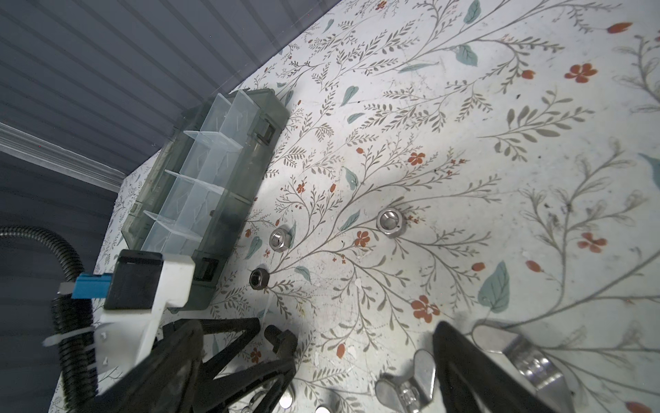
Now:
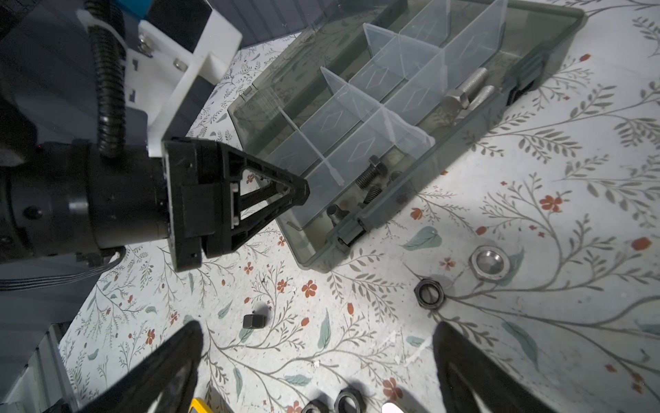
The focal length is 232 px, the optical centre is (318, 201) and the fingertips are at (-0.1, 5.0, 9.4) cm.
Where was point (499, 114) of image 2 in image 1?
[269, 151]
